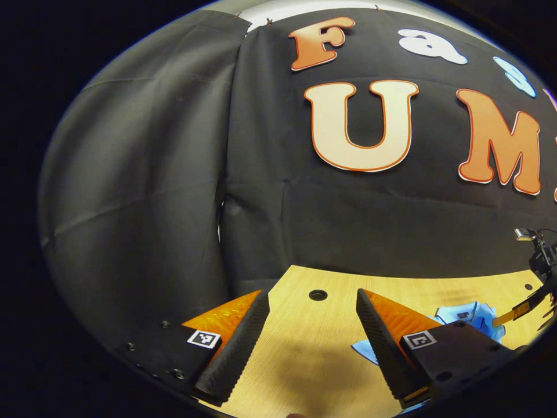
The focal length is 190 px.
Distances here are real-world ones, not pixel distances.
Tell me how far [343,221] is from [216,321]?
511mm

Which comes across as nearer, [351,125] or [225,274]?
[351,125]

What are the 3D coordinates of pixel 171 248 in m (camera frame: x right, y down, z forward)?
(-0.298, 0.117, 0.437)

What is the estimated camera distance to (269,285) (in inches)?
24.69

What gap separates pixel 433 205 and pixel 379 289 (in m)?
0.331

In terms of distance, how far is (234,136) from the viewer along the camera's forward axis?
0.553m

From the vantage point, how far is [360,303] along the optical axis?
120 millimetres

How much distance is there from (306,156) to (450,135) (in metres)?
0.444

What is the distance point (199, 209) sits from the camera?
1.584 ft

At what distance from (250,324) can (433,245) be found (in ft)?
1.895

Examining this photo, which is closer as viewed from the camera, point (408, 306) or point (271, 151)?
point (408, 306)

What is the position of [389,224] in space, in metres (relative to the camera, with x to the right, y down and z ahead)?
(0.319, 0.051, 0.469)

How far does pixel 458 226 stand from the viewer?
0.348 m

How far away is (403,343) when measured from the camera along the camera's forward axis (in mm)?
50

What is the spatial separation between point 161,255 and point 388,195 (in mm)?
658

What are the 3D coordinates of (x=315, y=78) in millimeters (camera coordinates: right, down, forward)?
(93, -500, 469)

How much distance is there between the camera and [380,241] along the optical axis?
0.495 meters

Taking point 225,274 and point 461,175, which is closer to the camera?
point 461,175

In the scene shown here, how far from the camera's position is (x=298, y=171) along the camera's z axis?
584 mm

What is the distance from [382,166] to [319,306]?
1.537ft

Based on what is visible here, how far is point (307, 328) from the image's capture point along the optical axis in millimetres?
352
